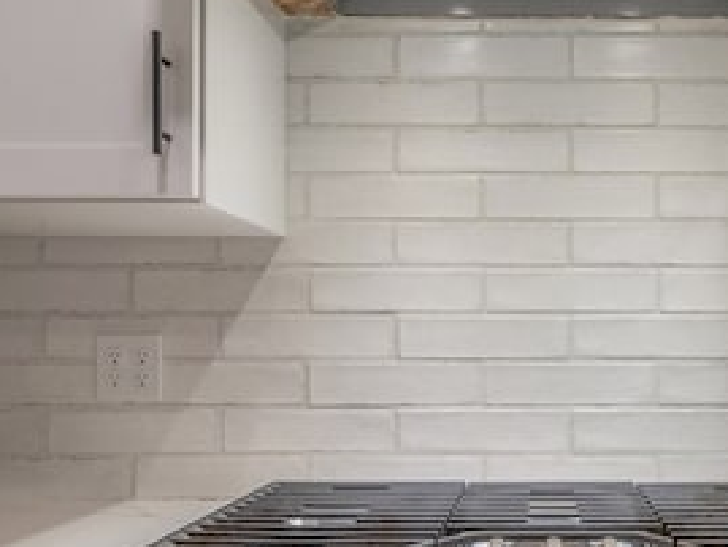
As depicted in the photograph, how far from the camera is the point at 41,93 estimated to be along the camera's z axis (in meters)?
1.22

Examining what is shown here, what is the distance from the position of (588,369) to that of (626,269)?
0.19 meters

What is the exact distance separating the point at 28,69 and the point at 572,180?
81cm

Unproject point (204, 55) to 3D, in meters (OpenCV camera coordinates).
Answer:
(-0.19, -0.28, 1.20)

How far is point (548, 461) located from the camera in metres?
1.42

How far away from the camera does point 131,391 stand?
157 centimetres

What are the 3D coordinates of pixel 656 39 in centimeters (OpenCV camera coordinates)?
(51, -41, 142)

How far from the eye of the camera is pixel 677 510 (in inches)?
44.0

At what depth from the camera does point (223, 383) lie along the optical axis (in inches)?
60.7

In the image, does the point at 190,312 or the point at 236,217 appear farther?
the point at 190,312

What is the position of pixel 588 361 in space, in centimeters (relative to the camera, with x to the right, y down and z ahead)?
(39, 15, 142)

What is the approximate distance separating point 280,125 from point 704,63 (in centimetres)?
74

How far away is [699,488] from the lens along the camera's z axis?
127cm

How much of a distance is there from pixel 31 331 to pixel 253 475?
1.47 ft

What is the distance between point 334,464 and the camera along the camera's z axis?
1.49 metres

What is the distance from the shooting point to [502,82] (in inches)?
58.2

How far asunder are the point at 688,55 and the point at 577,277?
43cm

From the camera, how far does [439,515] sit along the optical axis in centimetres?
114

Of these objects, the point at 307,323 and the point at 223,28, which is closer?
the point at 223,28

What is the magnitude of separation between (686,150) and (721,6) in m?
0.24
